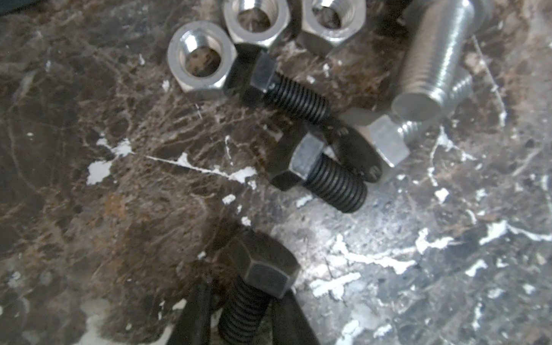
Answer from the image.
Looking through the camera, the marble worktop at [36, 161] is about 3.4 inches away.
The estimated depth of the black screw at [259, 272] from the camera is 3.2 inches.
In camera coordinates, the spot at pixel [490, 51] has a depth of 4.6 inches.
